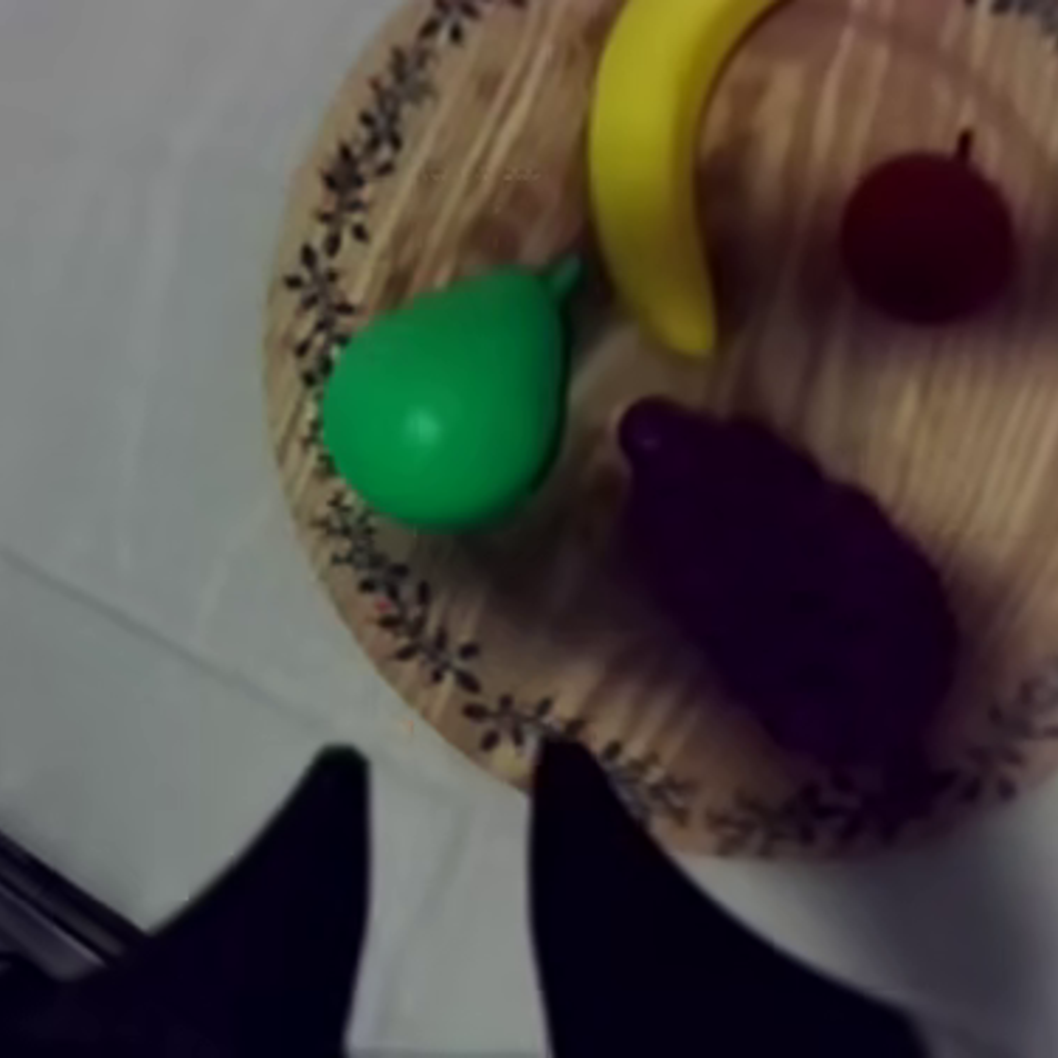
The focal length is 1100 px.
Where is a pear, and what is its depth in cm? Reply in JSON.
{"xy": [451, 395], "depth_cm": 29.1}
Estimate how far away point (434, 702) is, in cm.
34.8
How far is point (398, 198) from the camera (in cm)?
34.7
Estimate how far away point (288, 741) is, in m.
0.382
